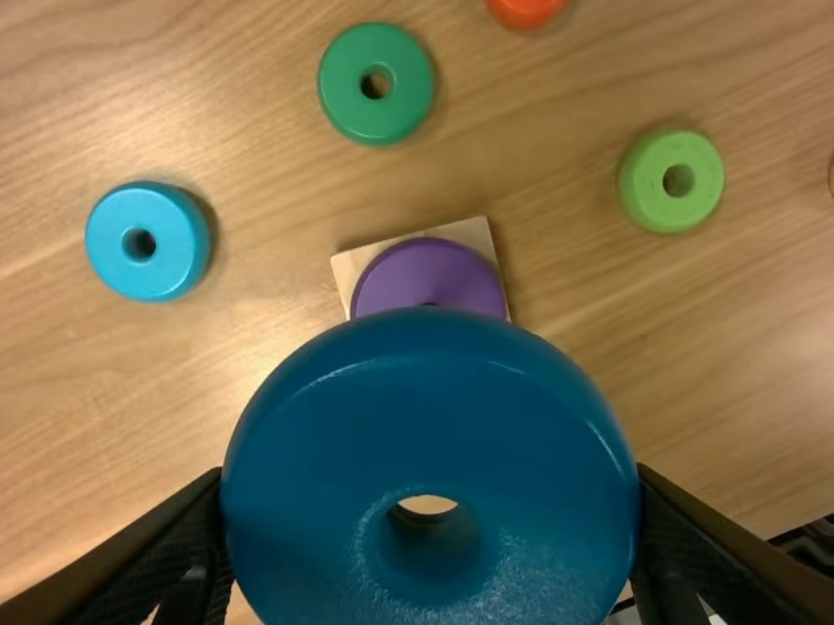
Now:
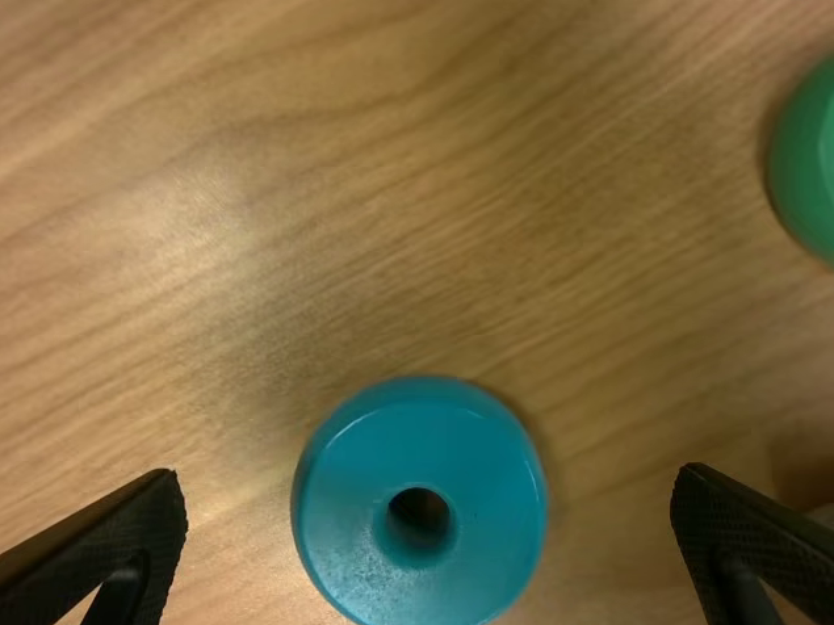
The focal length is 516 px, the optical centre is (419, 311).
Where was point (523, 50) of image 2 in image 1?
[205, 19]
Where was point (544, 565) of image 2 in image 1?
[220, 282]
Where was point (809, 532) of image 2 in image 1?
on the gripper
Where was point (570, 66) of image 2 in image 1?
[229, 29]
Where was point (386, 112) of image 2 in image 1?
[136, 47]
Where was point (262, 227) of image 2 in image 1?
[75, 104]
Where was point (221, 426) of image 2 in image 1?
[59, 204]
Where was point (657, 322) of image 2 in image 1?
[273, 164]
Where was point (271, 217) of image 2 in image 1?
[80, 98]
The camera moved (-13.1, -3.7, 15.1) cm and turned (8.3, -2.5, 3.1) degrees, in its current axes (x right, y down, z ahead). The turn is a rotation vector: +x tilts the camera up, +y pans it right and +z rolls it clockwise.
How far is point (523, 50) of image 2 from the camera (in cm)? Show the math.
In image 1: (205, 19)
Lens distortion: small
Corrected for the turn = (205, 19) rotated by (-8.3, 2.5, -3.1) degrees = (232, 125)
Disparity in x = 232 - 523 = -291 px
Pixels from centre = 232 - 419 = -187 px
Depth = (focal length · move right - pixels from centre · move ahead) / disparity = (516 · (-13.1) - (-187) · 15.1) / (-291) = (-6759.6 - (-2823.7)) / (-291) = -3935.9 / (-291) = 13.5 cm
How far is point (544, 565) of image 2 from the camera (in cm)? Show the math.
In image 1: (220, 282)
Lens distortion: small
Corrected for the turn = (220, 282) rotated by (-8.3, 2.5, -3.1) degrees = (246, 367)
Disparity in x = 246 - 544 = -298 px
Pixels from centre = 246 - 419 = -173 px
Depth = (focal length · move right - pixels from centre · move ahead) / disparity = (516 · (-13.1) - (-173) · 15.1) / (-298) = (-6759.6 - (-2612.3)) / (-298) = -4147.3 / (-298) = 13.9 cm
